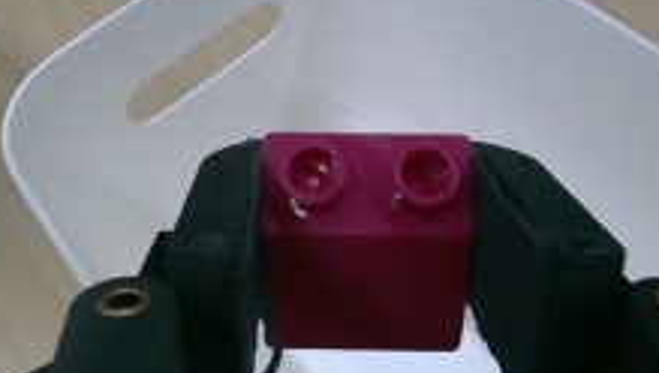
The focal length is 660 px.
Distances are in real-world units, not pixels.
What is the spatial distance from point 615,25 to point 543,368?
175 millimetres

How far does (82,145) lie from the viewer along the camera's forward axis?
253 mm

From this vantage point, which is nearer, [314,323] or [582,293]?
[582,293]

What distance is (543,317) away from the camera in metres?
0.076

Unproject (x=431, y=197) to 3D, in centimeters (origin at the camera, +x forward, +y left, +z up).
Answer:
(9.4, -1.4, -0.1)

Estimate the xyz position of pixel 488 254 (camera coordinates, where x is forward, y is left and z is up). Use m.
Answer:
(0.090, -0.021, -0.009)

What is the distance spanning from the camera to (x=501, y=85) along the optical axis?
0.929 feet

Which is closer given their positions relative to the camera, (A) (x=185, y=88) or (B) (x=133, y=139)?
(B) (x=133, y=139)

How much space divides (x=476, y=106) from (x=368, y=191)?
0.223 metres

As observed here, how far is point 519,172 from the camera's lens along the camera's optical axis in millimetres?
91

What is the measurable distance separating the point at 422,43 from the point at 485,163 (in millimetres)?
216

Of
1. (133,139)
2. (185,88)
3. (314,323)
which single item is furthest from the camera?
(185,88)

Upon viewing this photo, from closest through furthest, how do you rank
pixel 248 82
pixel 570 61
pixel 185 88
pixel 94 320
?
pixel 94 320 < pixel 570 61 < pixel 248 82 < pixel 185 88

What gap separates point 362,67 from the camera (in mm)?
339

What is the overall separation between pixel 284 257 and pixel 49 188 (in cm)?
15.6

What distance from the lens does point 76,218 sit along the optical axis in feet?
0.771

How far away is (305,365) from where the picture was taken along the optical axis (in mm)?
313

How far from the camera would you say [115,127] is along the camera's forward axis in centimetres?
26.4

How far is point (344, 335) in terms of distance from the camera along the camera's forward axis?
0.345 ft

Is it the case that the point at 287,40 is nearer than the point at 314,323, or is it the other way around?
the point at 314,323

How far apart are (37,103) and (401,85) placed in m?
0.180

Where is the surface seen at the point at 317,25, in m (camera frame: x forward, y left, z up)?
(0.313, 0.006, 0.078)
